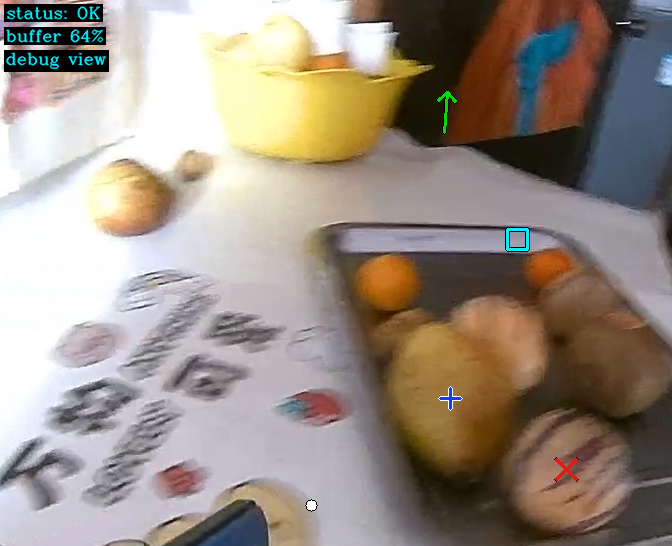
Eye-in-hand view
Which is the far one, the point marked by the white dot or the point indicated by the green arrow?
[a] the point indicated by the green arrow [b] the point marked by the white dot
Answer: a
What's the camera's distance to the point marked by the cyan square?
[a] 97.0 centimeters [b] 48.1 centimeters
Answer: b
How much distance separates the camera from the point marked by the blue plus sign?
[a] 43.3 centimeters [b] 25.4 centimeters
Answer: b
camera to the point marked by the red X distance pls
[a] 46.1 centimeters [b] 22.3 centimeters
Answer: b
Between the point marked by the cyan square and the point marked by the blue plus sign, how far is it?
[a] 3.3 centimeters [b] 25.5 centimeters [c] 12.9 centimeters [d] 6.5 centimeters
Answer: b
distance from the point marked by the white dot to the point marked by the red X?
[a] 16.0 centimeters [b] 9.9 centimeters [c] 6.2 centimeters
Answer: b
